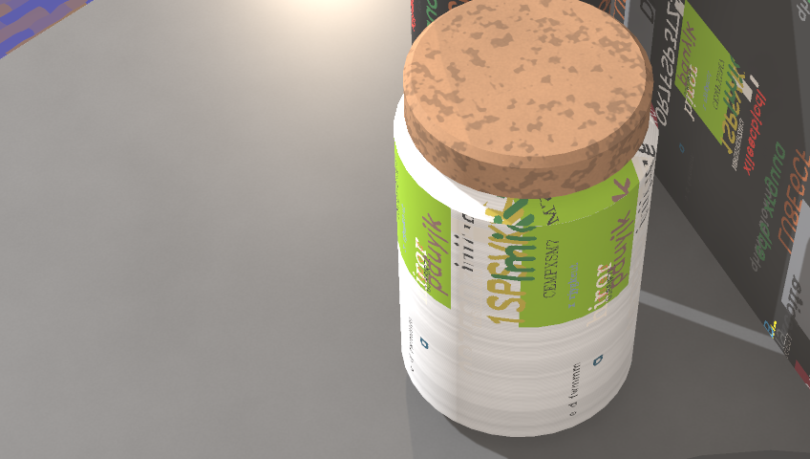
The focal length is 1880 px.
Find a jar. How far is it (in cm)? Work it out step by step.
Location: (522, 211)
Endpoints: (397, 218), (648, 218)
Apparent span = 648 − 397 = 251 px
Real span ≈ 6.6 cm
Distance = focal length × real span / apparent span = 1880 × 6.6 / 251 = 49.4 cm
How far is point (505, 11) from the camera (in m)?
0.48
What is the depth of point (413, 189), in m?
0.48
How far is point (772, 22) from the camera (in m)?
0.50
